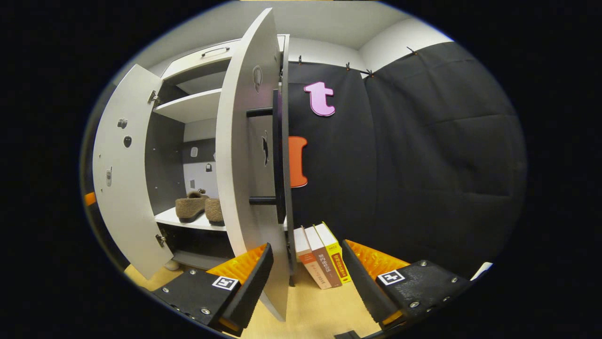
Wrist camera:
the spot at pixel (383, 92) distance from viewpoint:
88.7 centimeters
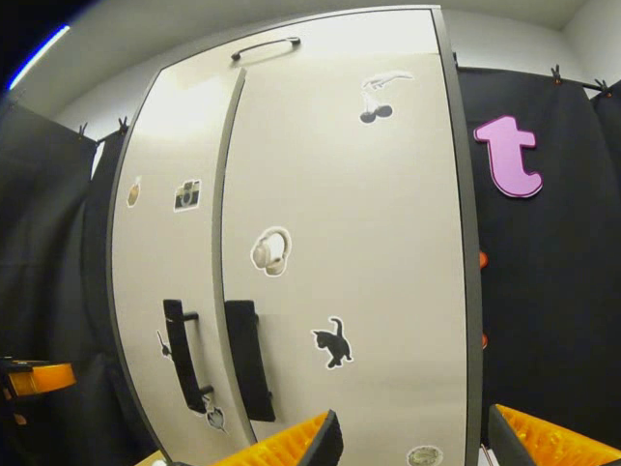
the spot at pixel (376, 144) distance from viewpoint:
35.0 centimeters
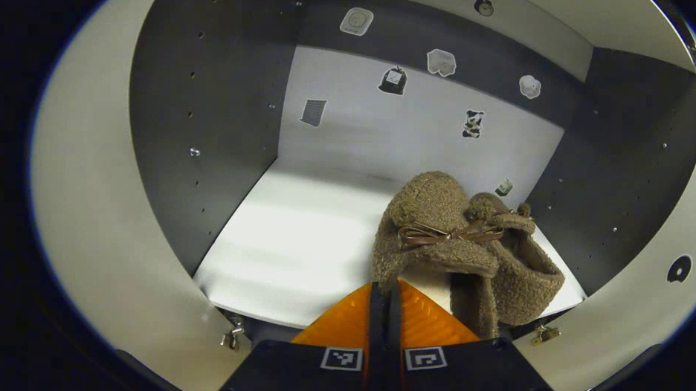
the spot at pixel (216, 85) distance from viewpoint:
15.4 centimeters
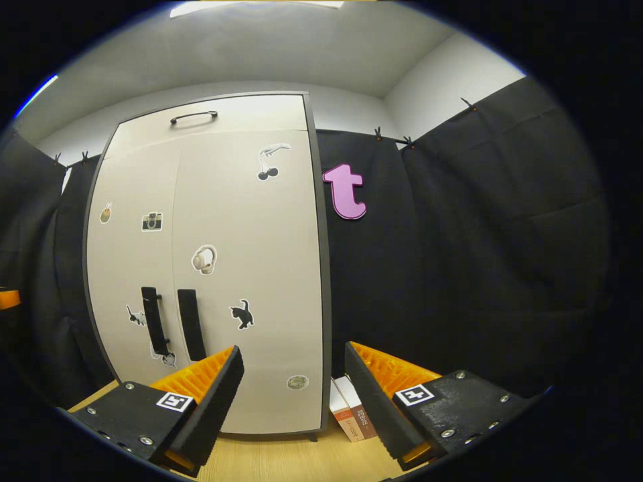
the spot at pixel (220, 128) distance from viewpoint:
39.9 centimeters
